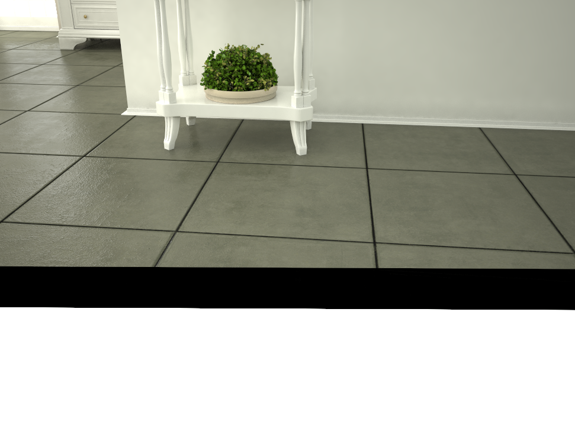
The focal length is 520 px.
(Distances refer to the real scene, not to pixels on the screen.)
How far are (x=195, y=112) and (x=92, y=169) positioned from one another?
48cm

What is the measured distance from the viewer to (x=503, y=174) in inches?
81.3

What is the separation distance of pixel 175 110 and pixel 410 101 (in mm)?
1176

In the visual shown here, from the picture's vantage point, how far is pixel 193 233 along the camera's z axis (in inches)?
64.8

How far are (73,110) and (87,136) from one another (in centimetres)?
49

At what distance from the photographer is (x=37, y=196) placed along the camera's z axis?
1.87 meters

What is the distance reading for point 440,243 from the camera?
1602 millimetres

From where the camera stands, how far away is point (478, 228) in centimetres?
168

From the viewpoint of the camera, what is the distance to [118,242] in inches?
62.9

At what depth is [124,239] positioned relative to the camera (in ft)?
5.29

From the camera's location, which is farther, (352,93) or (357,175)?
(352,93)

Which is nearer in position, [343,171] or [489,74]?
[343,171]

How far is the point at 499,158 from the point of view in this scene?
221cm

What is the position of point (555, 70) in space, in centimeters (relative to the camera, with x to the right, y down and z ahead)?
(129, -70, 246)

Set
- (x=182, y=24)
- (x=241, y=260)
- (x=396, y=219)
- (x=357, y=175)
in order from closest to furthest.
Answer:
(x=241, y=260), (x=396, y=219), (x=357, y=175), (x=182, y=24)

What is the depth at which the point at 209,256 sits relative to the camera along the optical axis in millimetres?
1529

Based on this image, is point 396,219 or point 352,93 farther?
point 352,93

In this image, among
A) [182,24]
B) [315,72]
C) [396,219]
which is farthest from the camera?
[315,72]

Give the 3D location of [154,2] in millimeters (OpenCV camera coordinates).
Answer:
(-536, -858, 2033)

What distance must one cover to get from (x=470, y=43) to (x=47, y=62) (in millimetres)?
3180

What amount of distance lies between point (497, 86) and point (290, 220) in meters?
1.45

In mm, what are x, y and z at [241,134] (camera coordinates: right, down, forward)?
(-219, -386, 2481)

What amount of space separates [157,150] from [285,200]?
0.75 meters
